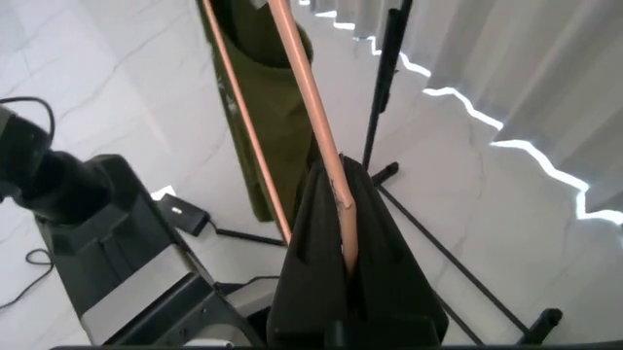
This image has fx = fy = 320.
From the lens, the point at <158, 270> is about 407 mm away.
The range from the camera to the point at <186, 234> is 1167 mm.
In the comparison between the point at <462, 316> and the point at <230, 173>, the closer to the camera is the point at <462, 316>.
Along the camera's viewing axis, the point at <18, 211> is 1223 mm out.
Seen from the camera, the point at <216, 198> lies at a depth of 1239 mm.
